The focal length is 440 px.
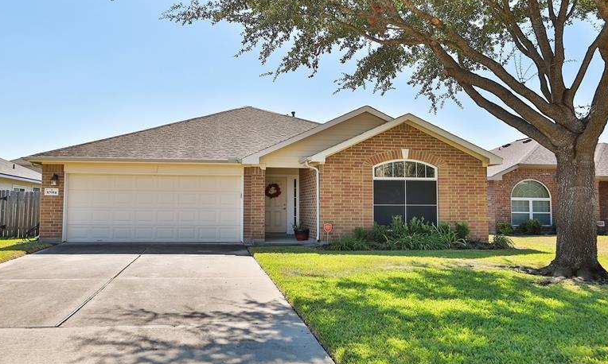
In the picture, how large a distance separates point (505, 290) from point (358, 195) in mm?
6612

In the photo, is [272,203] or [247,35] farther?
[272,203]

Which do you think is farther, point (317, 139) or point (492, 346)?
point (317, 139)

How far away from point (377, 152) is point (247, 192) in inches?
164

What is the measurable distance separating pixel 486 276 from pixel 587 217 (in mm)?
2449

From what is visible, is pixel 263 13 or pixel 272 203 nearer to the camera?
pixel 263 13

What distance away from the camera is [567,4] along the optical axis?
9.41m

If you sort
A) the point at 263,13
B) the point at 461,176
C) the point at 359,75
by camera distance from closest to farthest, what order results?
the point at 263,13, the point at 359,75, the point at 461,176

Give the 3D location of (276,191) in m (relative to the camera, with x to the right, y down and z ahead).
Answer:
(-1.04, 0.33, 16.07)

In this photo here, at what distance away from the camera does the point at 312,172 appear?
14.1 metres

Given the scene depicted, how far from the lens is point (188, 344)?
13.3ft

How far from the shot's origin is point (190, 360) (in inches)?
144

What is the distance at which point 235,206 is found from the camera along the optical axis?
44.5ft

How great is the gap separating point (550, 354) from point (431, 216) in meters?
9.82

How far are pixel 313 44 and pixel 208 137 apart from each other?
6166mm

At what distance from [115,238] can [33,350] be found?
9856 mm

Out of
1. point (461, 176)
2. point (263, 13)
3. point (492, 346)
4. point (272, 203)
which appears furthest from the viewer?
point (272, 203)

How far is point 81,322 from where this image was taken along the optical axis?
15.3ft

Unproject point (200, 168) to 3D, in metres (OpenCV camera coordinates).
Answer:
(-3.22, -0.41, 13.34)

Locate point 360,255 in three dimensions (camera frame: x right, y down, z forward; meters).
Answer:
(1.32, 1.76, 10.59)

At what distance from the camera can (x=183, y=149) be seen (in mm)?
13538

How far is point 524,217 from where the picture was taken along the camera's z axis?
65.2ft

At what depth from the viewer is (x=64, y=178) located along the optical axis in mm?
12780
